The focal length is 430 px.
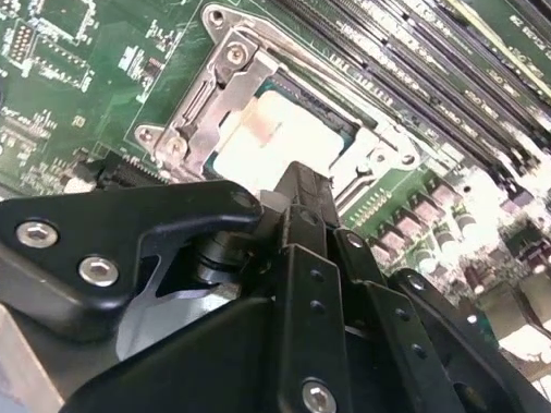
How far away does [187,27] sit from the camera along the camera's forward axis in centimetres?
15.6

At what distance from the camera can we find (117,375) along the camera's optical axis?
6.0 cm

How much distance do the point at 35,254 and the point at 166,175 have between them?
0.123 meters

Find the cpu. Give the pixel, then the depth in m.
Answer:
(278, 132), 0.170 m

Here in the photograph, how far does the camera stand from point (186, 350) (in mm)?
68

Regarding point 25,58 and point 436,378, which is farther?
point 25,58

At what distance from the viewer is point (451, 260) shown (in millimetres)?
215

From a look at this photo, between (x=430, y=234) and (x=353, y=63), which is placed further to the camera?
(x=430, y=234)

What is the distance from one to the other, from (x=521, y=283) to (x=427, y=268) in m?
0.053

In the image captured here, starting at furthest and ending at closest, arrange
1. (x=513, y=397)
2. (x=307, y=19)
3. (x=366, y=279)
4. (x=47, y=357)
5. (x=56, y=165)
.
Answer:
(x=56, y=165) → (x=307, y=19) → (x=366, y=279) → (x=513, y=397) → (x=47, y=357)

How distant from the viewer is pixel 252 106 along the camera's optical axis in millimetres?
165

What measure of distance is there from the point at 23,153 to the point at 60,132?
2.2 centimetres

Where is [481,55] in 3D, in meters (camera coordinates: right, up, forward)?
(0.075, 0.055, 0.156)

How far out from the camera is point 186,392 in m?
0.062

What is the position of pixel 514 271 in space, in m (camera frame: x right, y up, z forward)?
(0.122, -0.033, 0.218)

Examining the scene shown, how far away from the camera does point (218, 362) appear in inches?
2.72

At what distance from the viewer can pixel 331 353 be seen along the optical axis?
0.238ft

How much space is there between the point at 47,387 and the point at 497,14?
0.170 m
